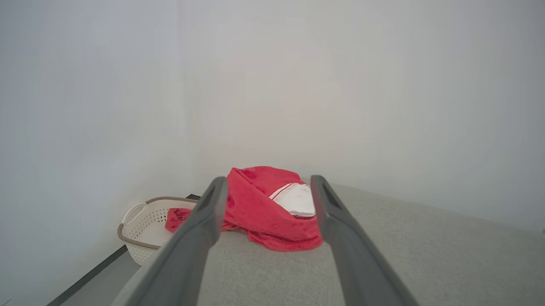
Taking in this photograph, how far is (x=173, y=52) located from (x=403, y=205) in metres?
0.883

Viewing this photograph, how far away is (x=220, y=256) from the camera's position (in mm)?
339

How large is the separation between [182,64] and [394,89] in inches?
28.52

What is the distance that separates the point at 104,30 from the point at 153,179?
1.718 ft

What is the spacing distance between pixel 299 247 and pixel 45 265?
69.4cm

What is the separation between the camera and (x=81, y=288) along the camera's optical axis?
611 millimetres

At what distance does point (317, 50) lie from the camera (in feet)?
2.002

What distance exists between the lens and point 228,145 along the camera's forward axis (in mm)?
842

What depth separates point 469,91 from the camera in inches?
21.07

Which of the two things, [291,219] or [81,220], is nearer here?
[291,219]

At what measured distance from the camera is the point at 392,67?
570 millimetres

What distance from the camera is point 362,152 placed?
68.5cm

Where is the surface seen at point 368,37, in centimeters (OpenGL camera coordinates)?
(26.2, 29.6, -56.2)

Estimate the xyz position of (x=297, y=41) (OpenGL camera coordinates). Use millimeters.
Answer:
(76, 312, -620)

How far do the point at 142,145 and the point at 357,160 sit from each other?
753 millimetres

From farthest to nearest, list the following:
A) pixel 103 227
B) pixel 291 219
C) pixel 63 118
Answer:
pixel 103 227 > pixel 63 118 > pixel 291 219

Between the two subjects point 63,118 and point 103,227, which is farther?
point 103,227

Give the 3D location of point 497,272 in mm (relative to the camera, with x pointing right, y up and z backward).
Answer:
(360, -202, -305)

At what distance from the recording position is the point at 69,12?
0.474 metres

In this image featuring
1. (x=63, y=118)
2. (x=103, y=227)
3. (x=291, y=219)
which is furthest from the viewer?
(x=103, y=227)

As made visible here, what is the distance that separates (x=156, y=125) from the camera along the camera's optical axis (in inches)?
30.81

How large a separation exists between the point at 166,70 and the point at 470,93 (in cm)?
96.0
